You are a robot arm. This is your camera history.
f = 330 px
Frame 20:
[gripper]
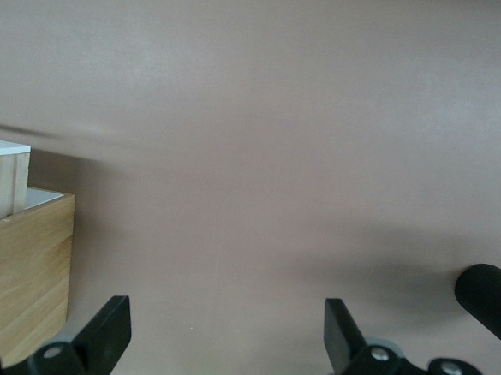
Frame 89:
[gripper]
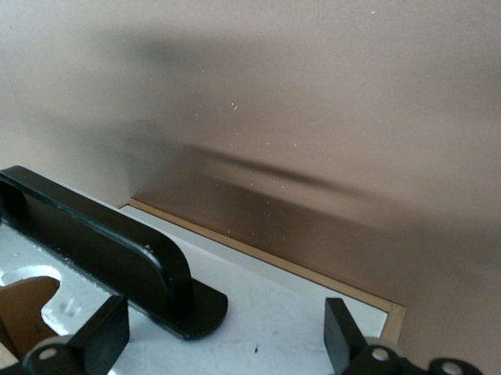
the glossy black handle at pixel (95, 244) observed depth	0.190 metres
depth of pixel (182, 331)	0.143 metres
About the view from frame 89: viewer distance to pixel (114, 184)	0.422 metres
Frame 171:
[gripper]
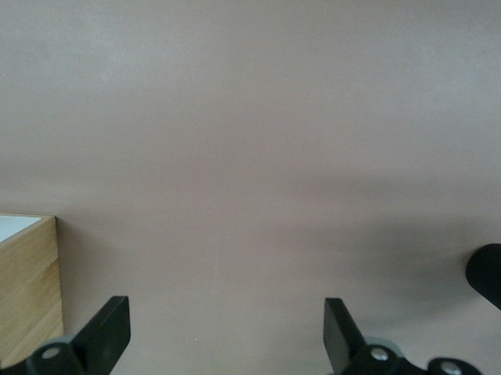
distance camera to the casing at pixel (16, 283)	0.450 metres
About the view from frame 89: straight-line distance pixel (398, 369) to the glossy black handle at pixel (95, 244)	0.163 metres
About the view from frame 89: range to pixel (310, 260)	0.293 metres
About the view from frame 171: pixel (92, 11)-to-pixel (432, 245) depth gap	0.104 metres
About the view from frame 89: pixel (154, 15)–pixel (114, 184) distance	0.225 metres
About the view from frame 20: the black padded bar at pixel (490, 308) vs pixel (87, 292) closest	The black padded bar at pixel (490, 308)
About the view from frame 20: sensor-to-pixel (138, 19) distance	0.517 metres
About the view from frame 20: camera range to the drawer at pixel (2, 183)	0.411 metres
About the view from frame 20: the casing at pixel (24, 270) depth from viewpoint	0.468 metres
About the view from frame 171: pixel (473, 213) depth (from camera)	0.547 metres
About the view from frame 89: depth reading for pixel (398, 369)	0.098 metres
